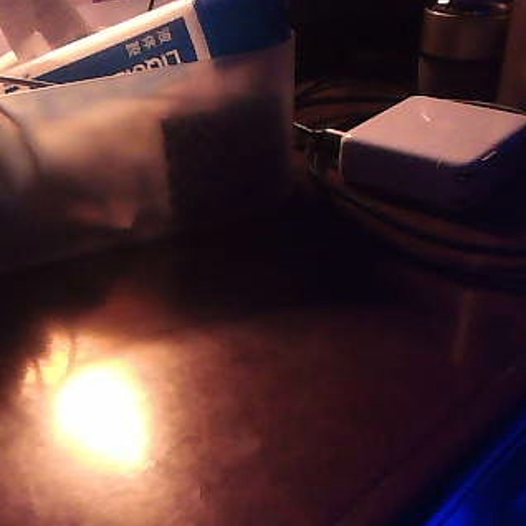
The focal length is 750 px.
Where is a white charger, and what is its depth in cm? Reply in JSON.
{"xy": [430, 151], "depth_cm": 38.9}
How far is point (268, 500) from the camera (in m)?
0.246
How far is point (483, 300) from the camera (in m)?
0.329
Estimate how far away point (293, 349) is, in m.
0.310
